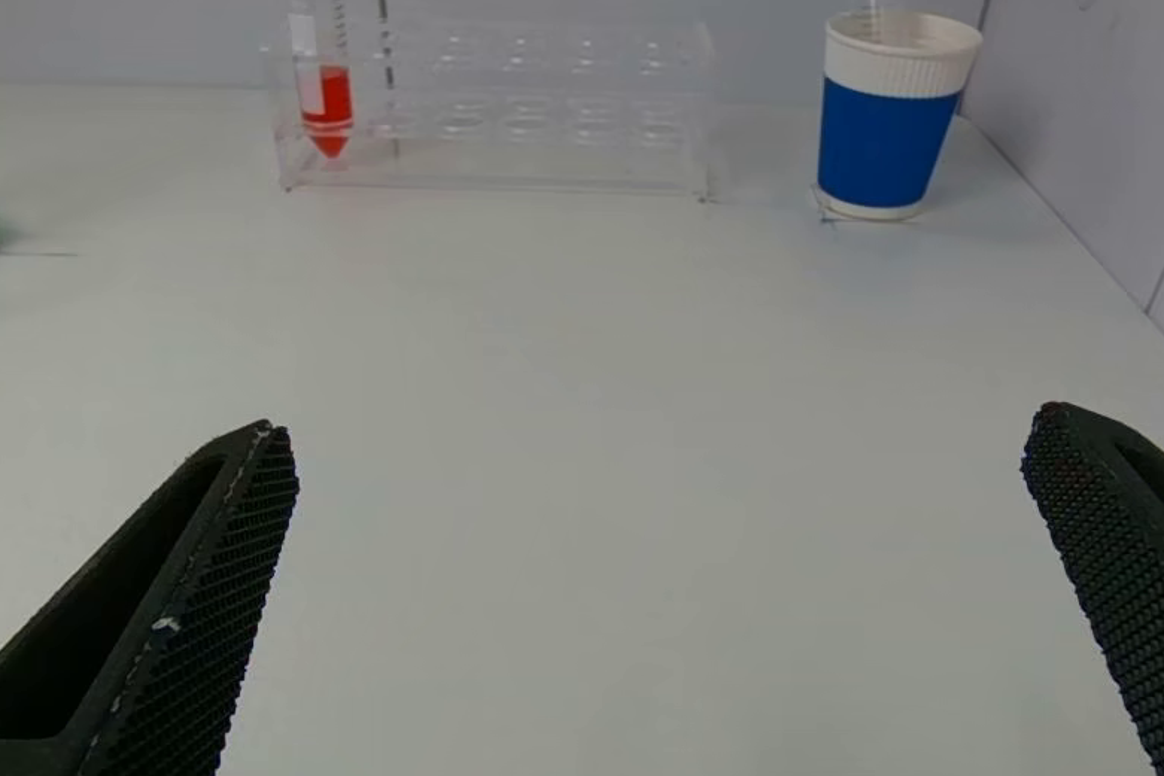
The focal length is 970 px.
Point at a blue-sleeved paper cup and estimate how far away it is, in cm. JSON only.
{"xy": [893, 81], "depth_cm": 46.8}
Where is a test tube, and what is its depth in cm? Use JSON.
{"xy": [330, 81], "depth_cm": 51.1}
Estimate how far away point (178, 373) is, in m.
0.391
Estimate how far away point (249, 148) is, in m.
0.584
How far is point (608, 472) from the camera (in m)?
0.349
